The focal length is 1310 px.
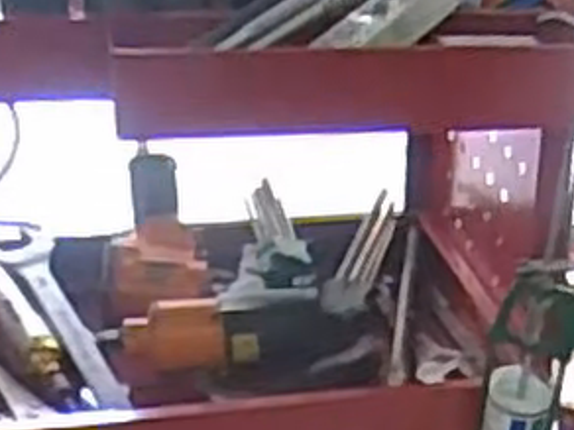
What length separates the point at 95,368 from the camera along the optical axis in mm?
1068

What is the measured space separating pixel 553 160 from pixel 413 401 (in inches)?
18.55

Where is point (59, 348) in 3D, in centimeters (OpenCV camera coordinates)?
(-18.0, 10.7, 107.9)

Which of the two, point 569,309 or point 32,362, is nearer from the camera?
point 569,309

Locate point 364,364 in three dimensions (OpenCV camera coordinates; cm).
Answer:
(6.5, 12.5, 109.5)

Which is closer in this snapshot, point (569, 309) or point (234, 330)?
point (569, 309)

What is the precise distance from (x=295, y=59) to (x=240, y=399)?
0.342 m

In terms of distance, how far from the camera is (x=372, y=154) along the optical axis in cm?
131.9

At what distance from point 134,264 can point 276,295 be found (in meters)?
0.140

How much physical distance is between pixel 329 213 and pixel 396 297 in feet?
0.426

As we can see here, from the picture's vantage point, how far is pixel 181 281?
1163mm

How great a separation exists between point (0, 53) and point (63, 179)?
94.7cm

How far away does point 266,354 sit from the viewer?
107.8 centimetres

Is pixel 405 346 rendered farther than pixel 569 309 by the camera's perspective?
Yes

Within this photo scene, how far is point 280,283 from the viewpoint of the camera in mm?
1137

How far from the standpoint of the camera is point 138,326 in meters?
1.076

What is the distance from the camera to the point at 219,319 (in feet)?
3.528

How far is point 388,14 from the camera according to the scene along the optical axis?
828 millimetres

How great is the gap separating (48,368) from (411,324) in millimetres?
306

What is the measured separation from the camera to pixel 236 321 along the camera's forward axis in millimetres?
1080

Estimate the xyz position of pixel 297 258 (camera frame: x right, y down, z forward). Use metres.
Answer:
(0.010, 0.038, 1.149)
